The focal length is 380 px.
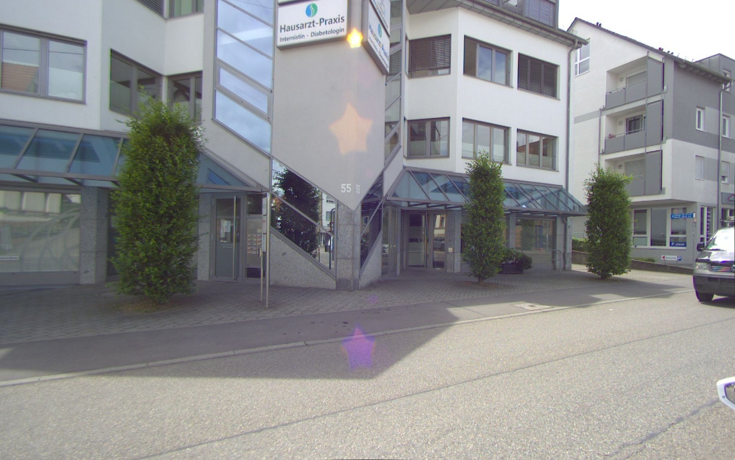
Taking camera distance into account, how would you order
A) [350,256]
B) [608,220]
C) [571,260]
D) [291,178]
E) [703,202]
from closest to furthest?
[350,256] < [291,178] < [608,220] < [571,260] < [703,202]

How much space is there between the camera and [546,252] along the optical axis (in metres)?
16.0

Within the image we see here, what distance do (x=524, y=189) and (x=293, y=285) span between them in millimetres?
10848

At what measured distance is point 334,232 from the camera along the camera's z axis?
30.7 ft

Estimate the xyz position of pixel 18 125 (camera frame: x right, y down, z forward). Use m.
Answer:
(-8.62, -2.54, 9.25)

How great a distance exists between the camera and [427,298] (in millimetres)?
8727

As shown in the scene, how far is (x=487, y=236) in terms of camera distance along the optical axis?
36.6 feet

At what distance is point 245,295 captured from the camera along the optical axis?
834 centimetres

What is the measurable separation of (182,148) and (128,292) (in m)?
2.85

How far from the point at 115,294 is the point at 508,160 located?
583 inches

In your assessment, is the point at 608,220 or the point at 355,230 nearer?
the point at 355,230

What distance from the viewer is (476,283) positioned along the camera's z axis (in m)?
11.1

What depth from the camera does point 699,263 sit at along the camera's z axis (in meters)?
9.78

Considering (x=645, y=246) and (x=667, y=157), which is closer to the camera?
(x=667, y=157)

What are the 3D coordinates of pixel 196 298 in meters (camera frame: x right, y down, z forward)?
(-3.69, 1.34, 8.01)

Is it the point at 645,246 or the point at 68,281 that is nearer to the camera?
the point at 68,281

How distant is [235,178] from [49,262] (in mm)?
4989

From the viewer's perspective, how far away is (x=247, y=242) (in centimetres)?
1019

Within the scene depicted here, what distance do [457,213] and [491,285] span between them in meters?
4.72

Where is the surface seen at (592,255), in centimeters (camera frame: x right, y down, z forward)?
(843, 82, 1433)

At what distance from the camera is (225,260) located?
1101 centimetres

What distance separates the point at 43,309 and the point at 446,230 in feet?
40.2

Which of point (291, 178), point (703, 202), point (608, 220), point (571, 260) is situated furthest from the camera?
point (703, 202)
